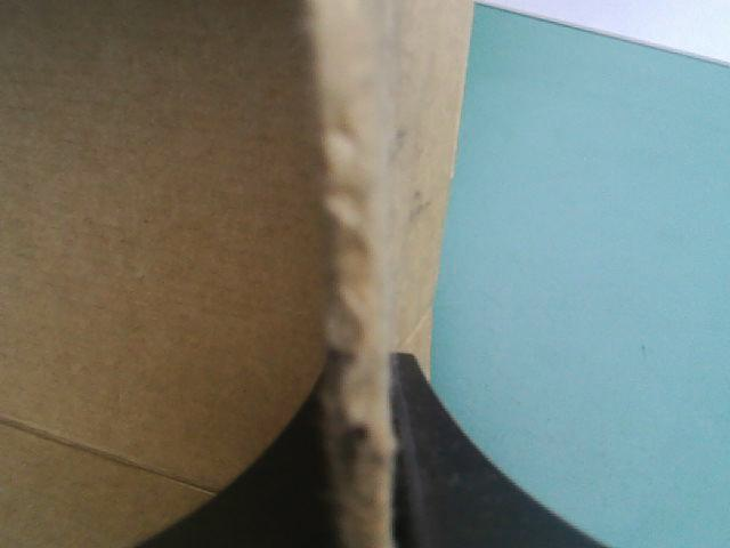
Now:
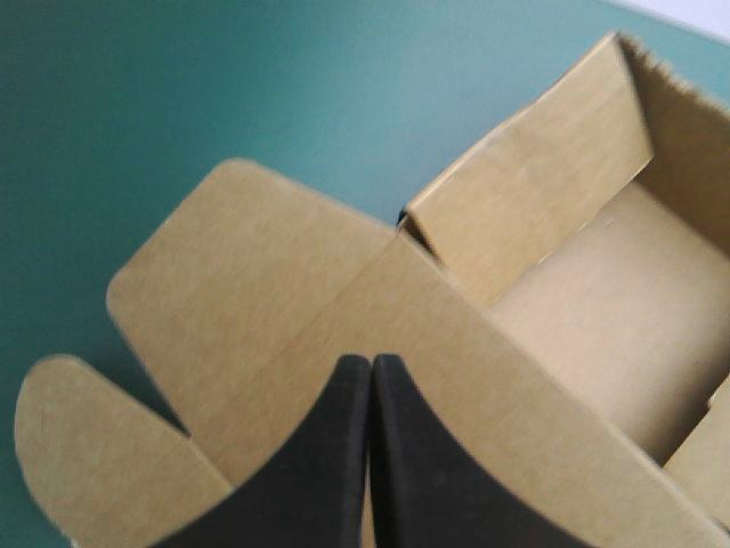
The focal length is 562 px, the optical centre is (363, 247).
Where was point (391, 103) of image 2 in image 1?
[589, 248]
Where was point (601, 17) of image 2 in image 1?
out of view
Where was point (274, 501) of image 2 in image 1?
on the gripper
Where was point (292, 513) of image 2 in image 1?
on the gripper
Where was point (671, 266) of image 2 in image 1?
out of view
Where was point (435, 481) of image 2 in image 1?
on the gripper
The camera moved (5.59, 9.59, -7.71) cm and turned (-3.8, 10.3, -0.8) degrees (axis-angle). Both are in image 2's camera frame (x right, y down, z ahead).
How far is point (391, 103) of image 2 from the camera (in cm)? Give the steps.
Same point in image 1: (589, 248)
Lens distortion: small
Corrected for the turn = (589, 248) rotated by (3.8, -10.3, 0.8) degrees = (479, 214)
Shift in y = 214 - 103 = 111 px
Pixels from centre = 214 - 247 = -33 px
Depth = (focal length * move down - pixels from centre * move ahead) / shift = (562 * 9.59 - (-33) * (-7.71)) / 111 = (5389.58 - 254.43) / 111 = 5135.15 / 111 = 46.3 cm
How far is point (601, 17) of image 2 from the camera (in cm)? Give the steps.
Same point in image 1: out of view, so can't triangulate
Depth by eye ≈ 50.0 cm
